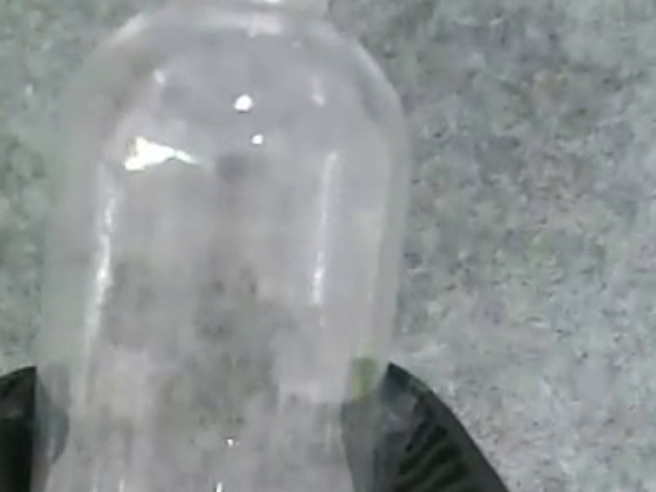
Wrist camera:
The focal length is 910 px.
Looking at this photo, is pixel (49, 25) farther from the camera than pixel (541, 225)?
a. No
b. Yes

a

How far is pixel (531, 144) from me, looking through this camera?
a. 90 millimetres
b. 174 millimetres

b

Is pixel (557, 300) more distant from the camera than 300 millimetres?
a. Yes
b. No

b

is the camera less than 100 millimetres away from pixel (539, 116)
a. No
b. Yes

a

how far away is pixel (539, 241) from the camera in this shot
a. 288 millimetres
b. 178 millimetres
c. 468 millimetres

b

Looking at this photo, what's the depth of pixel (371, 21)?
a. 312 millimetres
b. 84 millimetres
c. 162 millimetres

c

